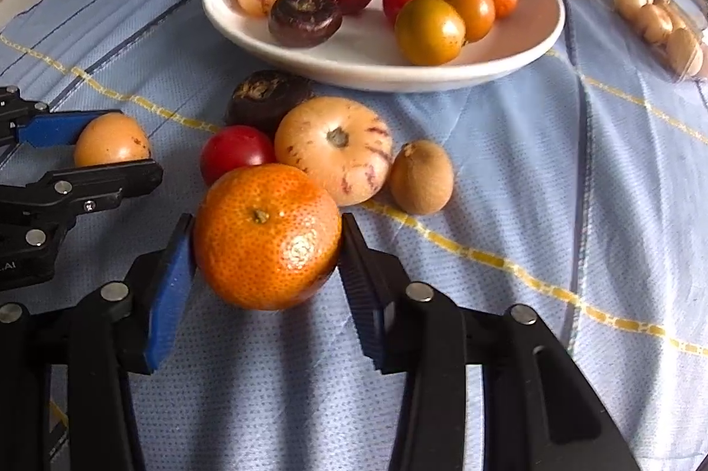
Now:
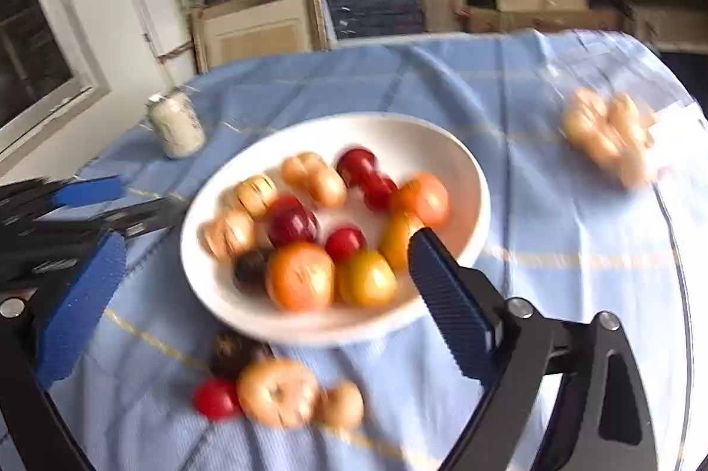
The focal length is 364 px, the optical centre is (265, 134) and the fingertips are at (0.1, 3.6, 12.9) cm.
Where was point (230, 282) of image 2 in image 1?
[260, 33]
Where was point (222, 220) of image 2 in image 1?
out of view
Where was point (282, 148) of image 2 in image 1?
out of view
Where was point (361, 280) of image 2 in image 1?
[430, 21]
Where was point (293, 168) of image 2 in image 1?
out of view
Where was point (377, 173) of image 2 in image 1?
out of view
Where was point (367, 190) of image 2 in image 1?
out of view
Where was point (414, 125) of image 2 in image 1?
out of view
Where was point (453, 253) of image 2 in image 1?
[525, 44]
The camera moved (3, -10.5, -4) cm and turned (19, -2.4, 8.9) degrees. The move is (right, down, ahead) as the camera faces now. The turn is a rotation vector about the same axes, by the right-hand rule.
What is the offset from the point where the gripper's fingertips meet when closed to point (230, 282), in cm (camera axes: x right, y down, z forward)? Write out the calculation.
In image 1: (260, 33)
Lens distortion: too large to triangulate
Depth ≈ 27.2 cm
Right of the camera ≈ -2.8 cm
Down from the camera ≈ 11.8 cm
From the fingertips = (right, down, depth) - fingertips = (-2.8, 11.8, 27.2) - (0.1, 3.6, 12.9) = (-2.9, 8.2, 14.3) cm
Between the fingers? no
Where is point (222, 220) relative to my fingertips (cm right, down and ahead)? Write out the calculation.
In image 1: out of view, so can't triangulate
Depth ≈ 29.2 cm
Right of the camera ≈ -3.5 cm
Down from the camera ≈ 7.1 cm
From the fingertips = (right, down, depth) - fingertips = (-3.5, 7.1, 29.2) - (0.1, 3.6, 12.9) = (-3.6, 3.5, 16.3) cm
Between the fingers? no
